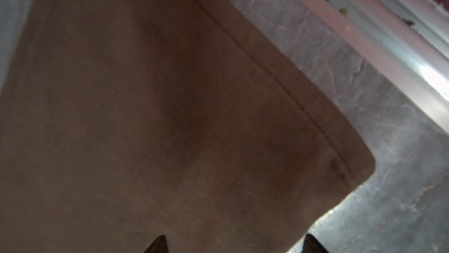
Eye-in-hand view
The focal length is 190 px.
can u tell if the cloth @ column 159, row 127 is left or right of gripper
left
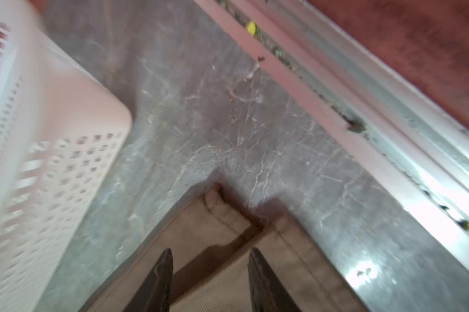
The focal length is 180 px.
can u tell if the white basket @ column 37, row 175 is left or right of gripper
left
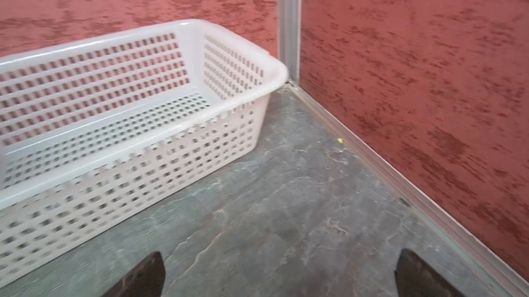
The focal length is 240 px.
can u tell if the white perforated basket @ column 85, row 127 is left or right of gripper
left
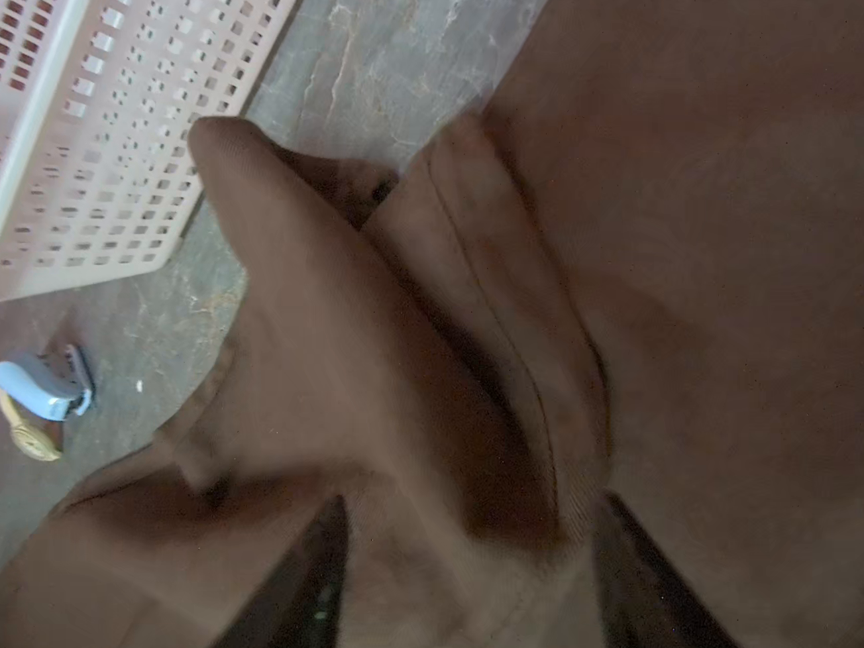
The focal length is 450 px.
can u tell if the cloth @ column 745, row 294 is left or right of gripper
right
